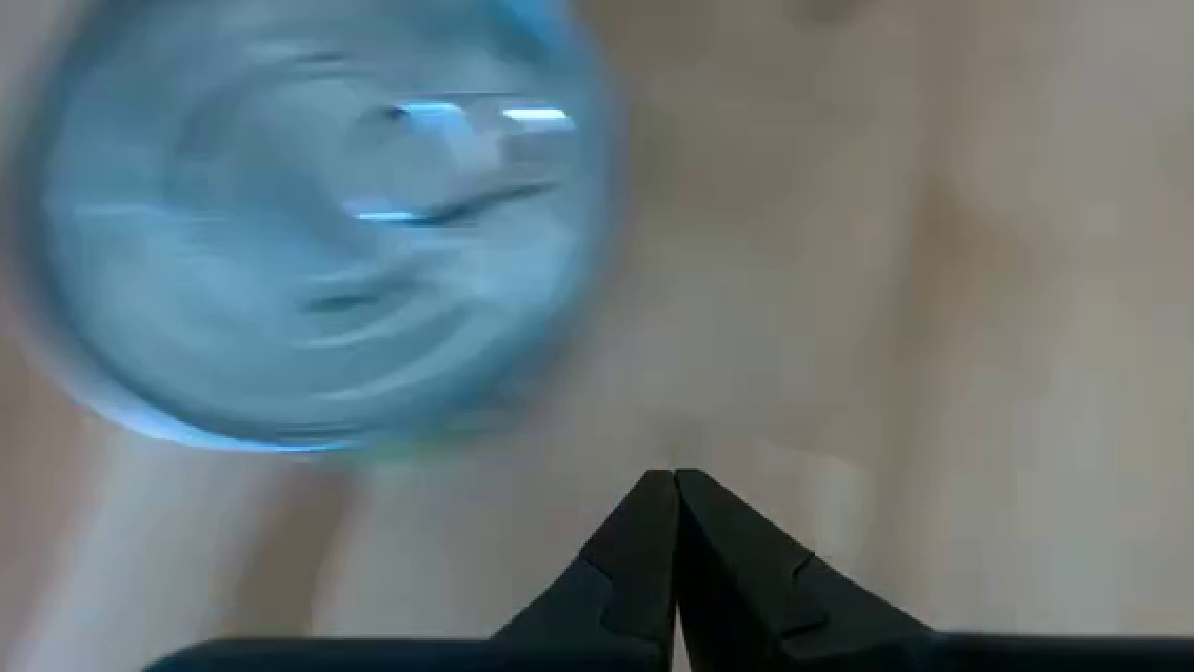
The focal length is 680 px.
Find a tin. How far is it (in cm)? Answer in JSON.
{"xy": [316, 222], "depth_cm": 12.4}
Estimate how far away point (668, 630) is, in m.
0.06
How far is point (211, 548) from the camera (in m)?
0.12
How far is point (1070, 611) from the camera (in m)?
0.13
